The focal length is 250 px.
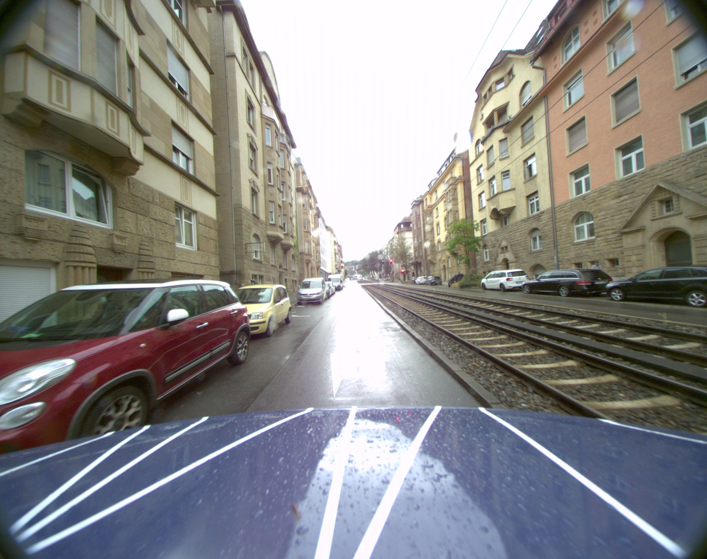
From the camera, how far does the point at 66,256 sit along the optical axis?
5869mm

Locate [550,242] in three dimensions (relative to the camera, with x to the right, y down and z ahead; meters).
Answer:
(16.03, -3.25, 20.37)

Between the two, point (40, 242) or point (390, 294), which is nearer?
point (40, 242)

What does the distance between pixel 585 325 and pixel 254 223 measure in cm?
1796

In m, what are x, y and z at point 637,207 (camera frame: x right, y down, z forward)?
(15.87, -4.17, 13.95)

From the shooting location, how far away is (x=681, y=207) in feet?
39.5

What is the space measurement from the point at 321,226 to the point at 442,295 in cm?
4087

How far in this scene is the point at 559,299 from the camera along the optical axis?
45.3ft

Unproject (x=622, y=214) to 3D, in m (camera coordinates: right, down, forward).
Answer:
(15.92, -4.02, 14.76)

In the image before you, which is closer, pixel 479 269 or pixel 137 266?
pixel 137 266

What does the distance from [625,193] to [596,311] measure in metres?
10.3

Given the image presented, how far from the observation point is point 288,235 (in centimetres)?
2420

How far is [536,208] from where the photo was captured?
71.8ft

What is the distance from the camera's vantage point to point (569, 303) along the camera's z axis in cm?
1206

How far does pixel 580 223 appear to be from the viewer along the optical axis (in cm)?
1827

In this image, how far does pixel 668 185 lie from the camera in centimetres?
1249

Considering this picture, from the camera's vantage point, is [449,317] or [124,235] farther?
[449,317]

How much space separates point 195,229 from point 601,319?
50.6 ft

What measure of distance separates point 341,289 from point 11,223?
32449mm

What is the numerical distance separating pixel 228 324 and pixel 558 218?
24.2m

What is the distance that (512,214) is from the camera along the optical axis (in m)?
24.8

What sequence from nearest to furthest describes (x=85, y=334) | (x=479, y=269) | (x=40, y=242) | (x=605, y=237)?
(x=85, y=334) < (x=40, y=242) < (x=605, y=237) < (x=479, y=269)

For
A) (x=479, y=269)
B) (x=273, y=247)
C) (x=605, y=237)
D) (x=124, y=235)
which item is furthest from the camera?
(x=479, y=269)
